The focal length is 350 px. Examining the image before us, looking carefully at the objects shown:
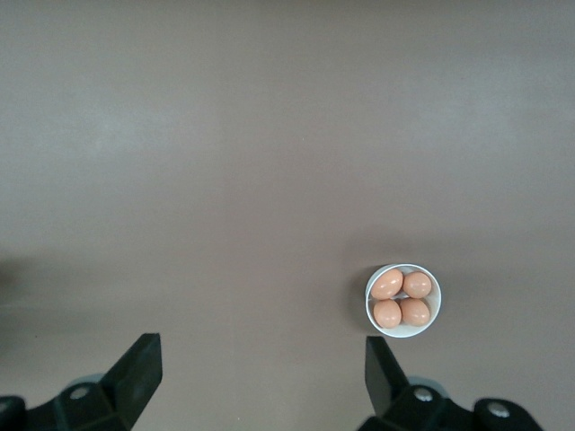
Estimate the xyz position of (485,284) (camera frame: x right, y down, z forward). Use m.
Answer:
(0.332, 0.114, 0.585)

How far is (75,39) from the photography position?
0.505 meters

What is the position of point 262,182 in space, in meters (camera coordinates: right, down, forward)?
(-0.042, -0.054, 0.545)

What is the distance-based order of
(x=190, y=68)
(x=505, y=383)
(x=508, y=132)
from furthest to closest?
(x=505, y=383) → (x=508, y=132) → (x=190, y=68)

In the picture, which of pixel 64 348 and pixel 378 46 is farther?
pixel 64 348

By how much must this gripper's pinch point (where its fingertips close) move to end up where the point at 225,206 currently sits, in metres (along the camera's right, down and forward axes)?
(-0.089, -0.077, 0.383)

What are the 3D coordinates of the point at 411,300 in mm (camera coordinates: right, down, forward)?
(191, 131, 545)

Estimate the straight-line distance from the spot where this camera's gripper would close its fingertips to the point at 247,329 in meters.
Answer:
0.434

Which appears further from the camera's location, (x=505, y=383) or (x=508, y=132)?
(x=505, y=383)

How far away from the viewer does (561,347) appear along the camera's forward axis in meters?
0.606

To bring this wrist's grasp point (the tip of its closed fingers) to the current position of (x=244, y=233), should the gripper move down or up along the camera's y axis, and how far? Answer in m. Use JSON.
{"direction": "up", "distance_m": 0.034}

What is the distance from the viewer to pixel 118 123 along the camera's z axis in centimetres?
52.3

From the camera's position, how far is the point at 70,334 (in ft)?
1.842

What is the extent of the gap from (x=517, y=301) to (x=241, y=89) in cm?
57.8

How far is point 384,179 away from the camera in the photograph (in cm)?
55.4

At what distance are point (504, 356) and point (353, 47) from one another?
580mm

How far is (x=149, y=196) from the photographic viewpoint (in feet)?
1.771

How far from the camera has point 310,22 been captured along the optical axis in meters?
0.518

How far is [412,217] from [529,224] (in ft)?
0.660

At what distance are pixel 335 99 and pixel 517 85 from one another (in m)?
0.290

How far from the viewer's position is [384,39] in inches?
20.71

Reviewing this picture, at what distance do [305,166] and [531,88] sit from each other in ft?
1.245

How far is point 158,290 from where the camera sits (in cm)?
55.9

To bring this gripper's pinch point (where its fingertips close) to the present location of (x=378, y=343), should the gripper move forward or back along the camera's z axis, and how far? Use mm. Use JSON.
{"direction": "back", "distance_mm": 28}

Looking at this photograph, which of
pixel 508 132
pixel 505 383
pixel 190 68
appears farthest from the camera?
pixel 505 383

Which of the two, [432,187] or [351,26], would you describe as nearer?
[351,26]

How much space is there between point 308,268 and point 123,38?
44.8 cm
